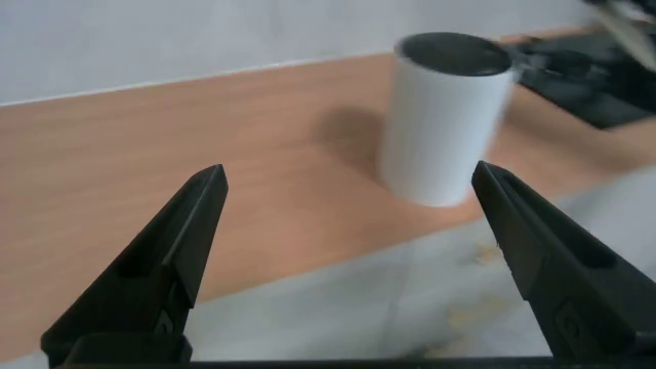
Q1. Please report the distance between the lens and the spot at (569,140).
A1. 24.9 in.

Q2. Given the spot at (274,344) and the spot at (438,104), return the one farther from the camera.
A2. The spot at (274,344).

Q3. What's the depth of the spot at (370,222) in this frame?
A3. 18.2 in.

